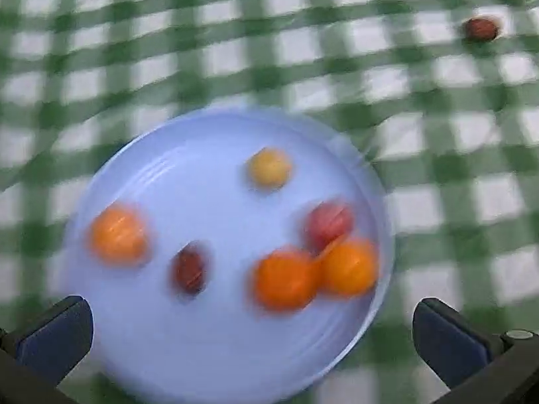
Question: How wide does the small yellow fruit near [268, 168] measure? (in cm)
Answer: 2.8cm

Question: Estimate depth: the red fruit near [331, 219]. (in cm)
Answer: 29.0cm

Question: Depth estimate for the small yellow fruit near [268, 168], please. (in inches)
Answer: 12.5in

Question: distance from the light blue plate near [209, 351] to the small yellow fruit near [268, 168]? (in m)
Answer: 0.121m

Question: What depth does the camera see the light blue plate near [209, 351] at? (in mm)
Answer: 274mm

